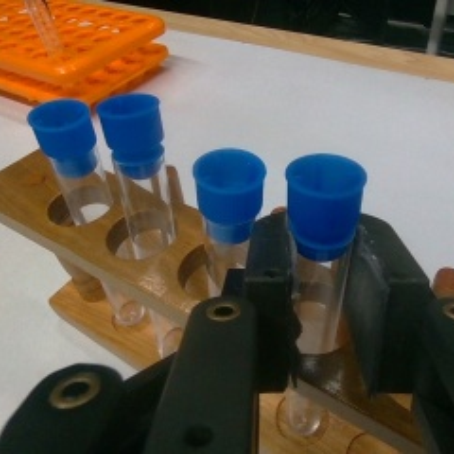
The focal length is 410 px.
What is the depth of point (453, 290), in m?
0.123
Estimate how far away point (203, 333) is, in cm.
6.4
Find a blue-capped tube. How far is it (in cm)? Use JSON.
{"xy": [59, 120], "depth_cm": 11.8}
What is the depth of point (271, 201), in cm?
26.7
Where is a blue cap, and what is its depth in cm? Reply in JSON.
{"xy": [326, 178], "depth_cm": 7.3}
